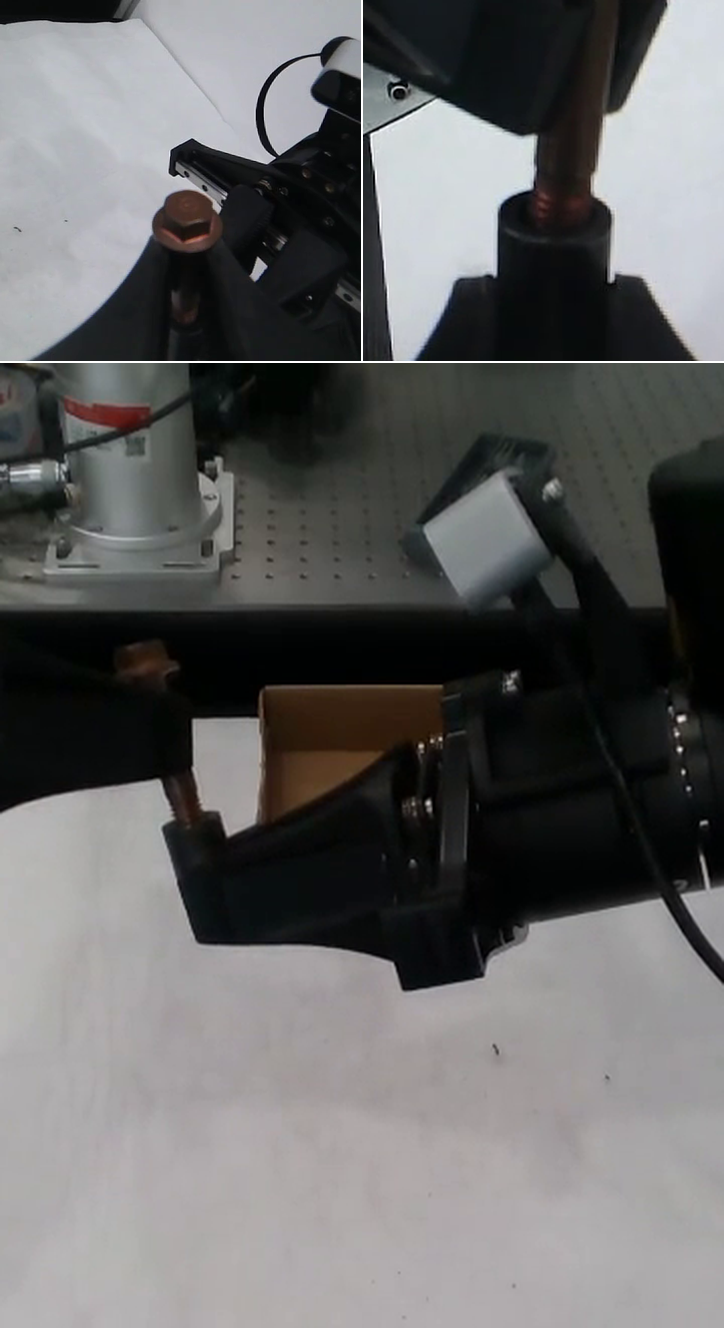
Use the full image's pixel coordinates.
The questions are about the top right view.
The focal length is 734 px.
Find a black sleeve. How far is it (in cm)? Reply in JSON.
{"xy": [551, 301], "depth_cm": 10.3}
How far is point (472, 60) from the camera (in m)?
0.11
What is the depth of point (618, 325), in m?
0.10
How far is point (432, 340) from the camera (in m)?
0.09
